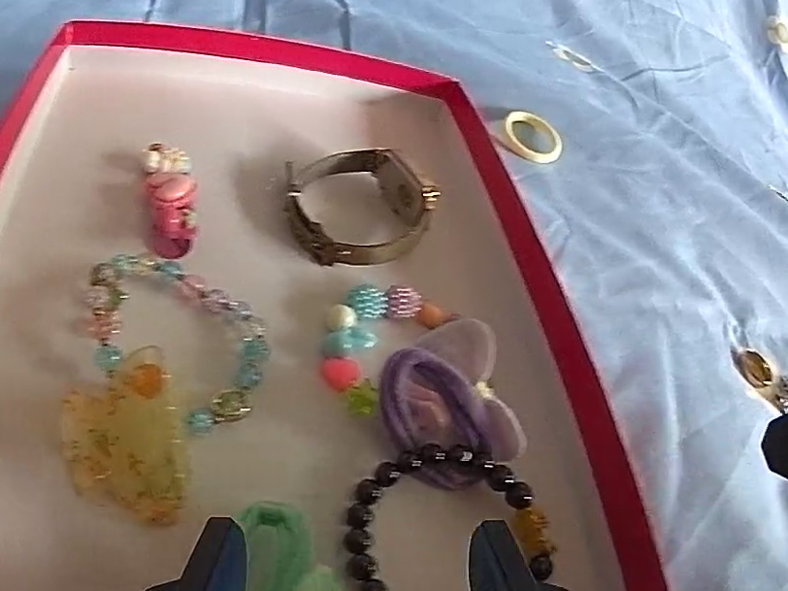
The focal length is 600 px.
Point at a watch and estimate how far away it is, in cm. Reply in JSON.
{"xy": [409, 193], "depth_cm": 23.6}
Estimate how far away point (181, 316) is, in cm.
19.0
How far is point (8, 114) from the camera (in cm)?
18.1
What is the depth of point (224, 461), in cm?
16.8
